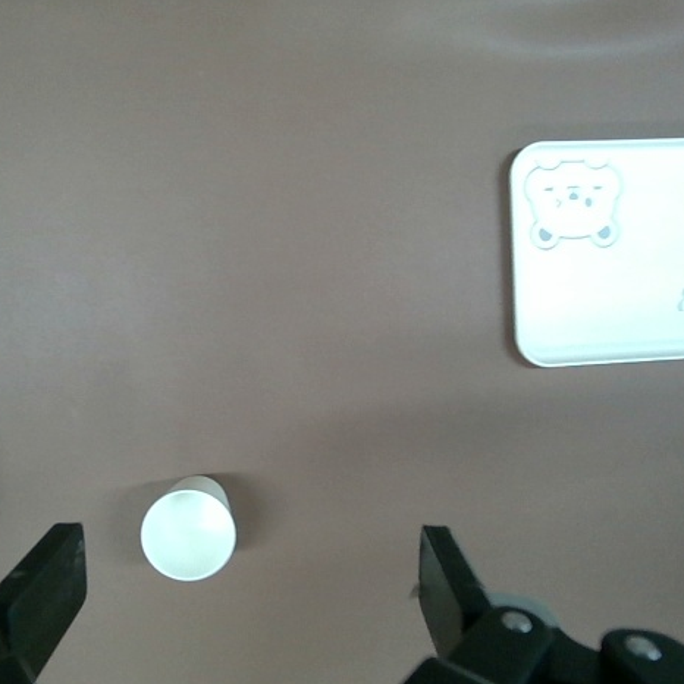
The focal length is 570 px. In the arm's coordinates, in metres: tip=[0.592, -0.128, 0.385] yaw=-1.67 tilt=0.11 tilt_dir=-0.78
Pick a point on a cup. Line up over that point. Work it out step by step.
Cup: at (187, 530)
Going straight down, the gripper lands at: (250, 404)
Offset right in the picture ≈ -0.054 m
Offset up in the picture ≈ -0.095 m
Picture right, in the arm's axes = (cos(yaw), sin(yaw)) = (cos(-1.67), sin(-1.67)) = (-0.099, -0.995)
Picture up, in the arm's axes = (-sin(yaw), cos(yaw)) = (0.995, -0.099)
Move = offset right · picture right + offset up · picture up = -0.054 · (-0.099, -0.995) + (-0.095) · (0.995, -0.099) = (-0.089, 0.063) m
Target = tip + move = (0.592, -0.128) + (-0.089, 0.063) = (0.503, -0.065) m
Length of the move = √((-0.089)² + 0.063²) = 0.109 m
Lined up before moving (within 0.02 m)? 0.109 ≥ 0.02, so no
